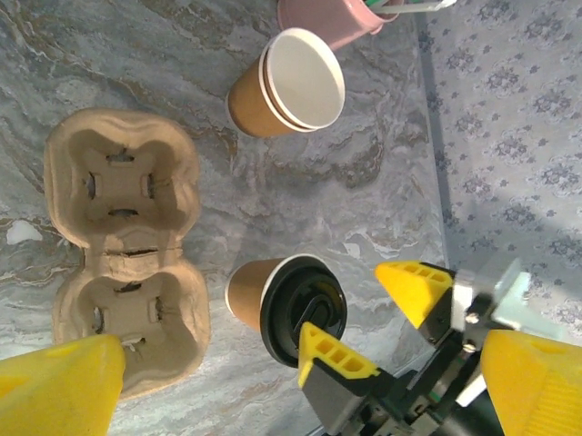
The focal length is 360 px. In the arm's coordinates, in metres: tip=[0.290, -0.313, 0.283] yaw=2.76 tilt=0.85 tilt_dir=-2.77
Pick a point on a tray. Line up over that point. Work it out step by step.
Tray: pixel (123, 236)
Going straight down, the gripper lands at: (105, 286)
Offset right in the image ≈ 0.004 m
Offset up in the image ≈ 0.039 m
Image right, in the arm's axes = (cos(yaw), sin(yaw)) = (cos(2.76), sin(2.76)) = (-0.928, 0.372)
Image up, in the arm's axes = (-sin(yaw), cos(yaw)) = (-0.372, -0.928)
Move = offset right × image right + offset up × image up = 0.004 × (-0.928, 0.372) + 0.039 × (-0.372, -0.928) = (-0.018, -0.035) m
New position = tip + move = (0.290, -0.313) + (-0.018, -0.035) = (0.272, -0.348) m
Distance to move = √((-0.018)² + (-0.035)²) = 0.039 m
Lined up before moving (within 0.02 m)? 0.039 ≥ 0.02, so no
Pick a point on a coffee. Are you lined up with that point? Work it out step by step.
Coffee: pixel (274, 294)
Going straight down, the gripper lands at: (105, 286)
Offset right in the image ≈ 0.108 m
Offset up in the image ≈ -0.007 m
Image right, in the arm's axes = (cos(yaw), sin(yaw)) = (cos(2.76), sin(2.76)) = (-0.928, 0.372)
Image up, in the arm's axes = (-sin(yaw), cos(yaw)) = (-0.372, -0.928)
Move = offset right × image right + offset up × image up = 0.108 × (-0.928, 0.372) + (-0.007) × (-0.372, -0.928) = (-0.098, 0.047) m
New position = tip + move = (0.290, -0.313) + (-0.098, 0.047) = (0.192, -0.266) m
Distance to move = √((-0.098)² + 0.047²) = 0.109 m
Lined up (within 0.02 m)? 0.109 ≥ 0.02, so no
